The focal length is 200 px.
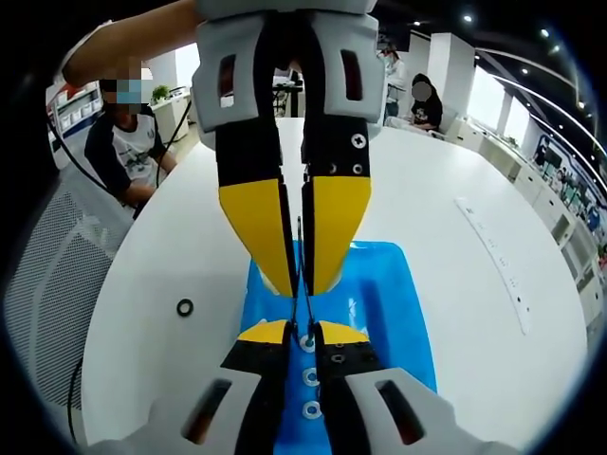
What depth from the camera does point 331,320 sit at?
0.533ft

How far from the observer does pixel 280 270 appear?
7.7 centimetres

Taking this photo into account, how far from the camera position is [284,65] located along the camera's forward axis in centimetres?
7.2

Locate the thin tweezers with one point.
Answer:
(301, 275)

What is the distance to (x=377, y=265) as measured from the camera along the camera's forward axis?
0.17 m

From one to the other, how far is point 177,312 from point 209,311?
0.04 metres

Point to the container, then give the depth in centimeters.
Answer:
(379,327), 15.5 centimeters

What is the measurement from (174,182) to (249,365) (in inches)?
14.27

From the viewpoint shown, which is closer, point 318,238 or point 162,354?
point 318,238

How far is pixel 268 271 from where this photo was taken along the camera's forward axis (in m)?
0.08

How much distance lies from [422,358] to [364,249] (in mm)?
99

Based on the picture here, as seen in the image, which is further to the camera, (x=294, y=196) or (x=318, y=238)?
(x=294, y=196)

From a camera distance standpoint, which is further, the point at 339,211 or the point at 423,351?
the point at 423,351

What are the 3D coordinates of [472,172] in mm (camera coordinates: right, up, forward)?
(517, 182, 444)

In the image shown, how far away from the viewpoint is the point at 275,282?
79 millimetres

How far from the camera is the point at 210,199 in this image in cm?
27.6

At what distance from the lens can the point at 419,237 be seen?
0.795ft

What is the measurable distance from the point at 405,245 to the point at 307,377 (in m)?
0.19

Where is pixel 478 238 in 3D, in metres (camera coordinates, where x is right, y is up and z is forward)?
(0.291, -0.011, 0.247)
